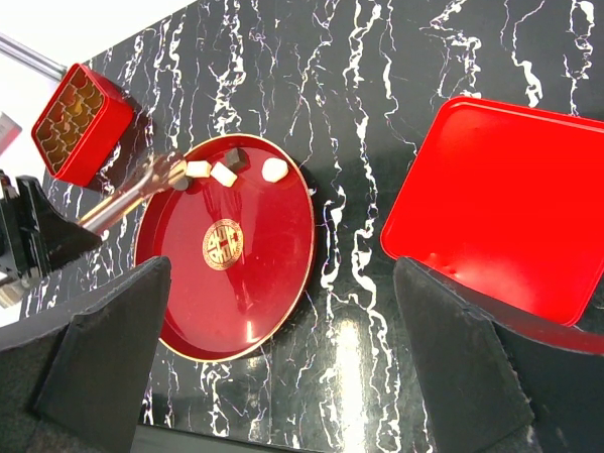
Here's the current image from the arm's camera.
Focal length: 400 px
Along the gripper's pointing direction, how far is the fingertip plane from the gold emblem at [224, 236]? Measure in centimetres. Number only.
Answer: 24.5
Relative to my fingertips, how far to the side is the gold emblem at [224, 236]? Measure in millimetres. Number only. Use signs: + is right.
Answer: -81
